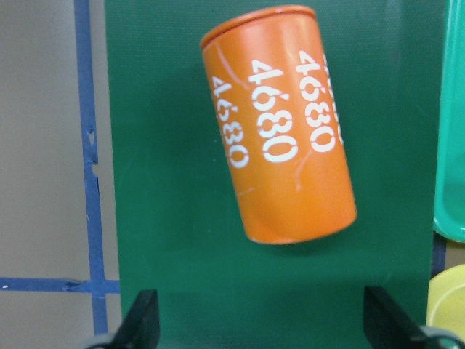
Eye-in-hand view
Input: Which way in the onboard image, up or down, gets the tool pointing at the orange cylinder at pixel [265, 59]?
Output: Shift up.
